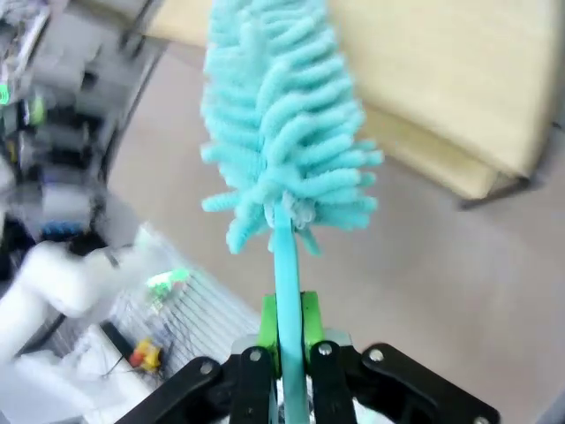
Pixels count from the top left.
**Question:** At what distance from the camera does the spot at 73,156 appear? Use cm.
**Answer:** 179.1 cm.

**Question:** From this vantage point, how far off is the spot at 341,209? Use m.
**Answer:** 0.141 m.

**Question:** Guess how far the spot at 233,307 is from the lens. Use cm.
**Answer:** 76.2 cm.

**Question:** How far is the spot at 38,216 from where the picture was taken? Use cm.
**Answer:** 167.6 cm.

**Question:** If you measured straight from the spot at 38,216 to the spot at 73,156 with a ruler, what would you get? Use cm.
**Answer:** 45.9 cm.

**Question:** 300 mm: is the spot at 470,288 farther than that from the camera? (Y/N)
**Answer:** Y.

